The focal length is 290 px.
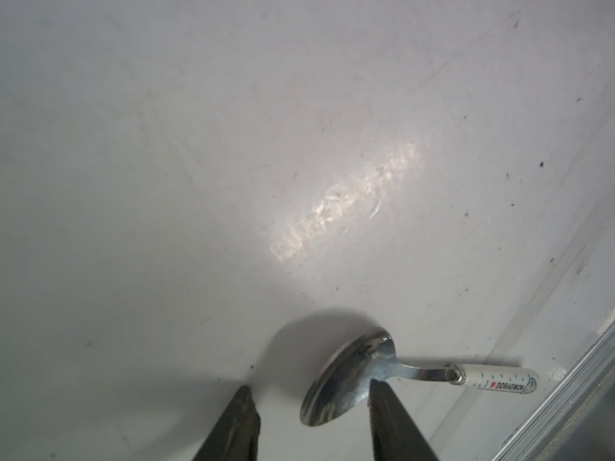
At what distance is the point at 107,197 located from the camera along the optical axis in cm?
6.0

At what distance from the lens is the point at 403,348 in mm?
126

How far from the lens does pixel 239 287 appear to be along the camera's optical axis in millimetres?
81

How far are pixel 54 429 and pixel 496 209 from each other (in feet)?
0.519

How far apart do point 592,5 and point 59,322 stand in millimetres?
187

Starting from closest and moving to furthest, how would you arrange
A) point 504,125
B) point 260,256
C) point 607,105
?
point 260,256, point 504,125, point 607,105

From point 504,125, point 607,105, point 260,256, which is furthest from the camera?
point 607,105

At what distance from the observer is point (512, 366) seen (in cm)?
17.6

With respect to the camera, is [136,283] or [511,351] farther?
[511,351]

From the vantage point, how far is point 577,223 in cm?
16.0

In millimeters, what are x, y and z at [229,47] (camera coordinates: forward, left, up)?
(60, 16, 35)

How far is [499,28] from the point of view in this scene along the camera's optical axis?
8.9 cm

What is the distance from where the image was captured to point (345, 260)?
0.095 m

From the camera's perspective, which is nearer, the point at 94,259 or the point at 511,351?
the point at 94,259

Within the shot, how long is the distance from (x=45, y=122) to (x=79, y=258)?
2.6 cm

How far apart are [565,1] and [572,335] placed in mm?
226

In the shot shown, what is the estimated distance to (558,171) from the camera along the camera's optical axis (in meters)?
0.133

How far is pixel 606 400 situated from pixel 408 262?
41.0cm

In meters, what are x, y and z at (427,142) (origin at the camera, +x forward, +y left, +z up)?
(0.092, -0.038, 0.026)

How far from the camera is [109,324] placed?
69 millimetres

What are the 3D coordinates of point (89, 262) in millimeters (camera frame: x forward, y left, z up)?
(63, 47, -6)

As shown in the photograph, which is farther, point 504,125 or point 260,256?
point 504,125

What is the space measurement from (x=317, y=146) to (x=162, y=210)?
0.040 m
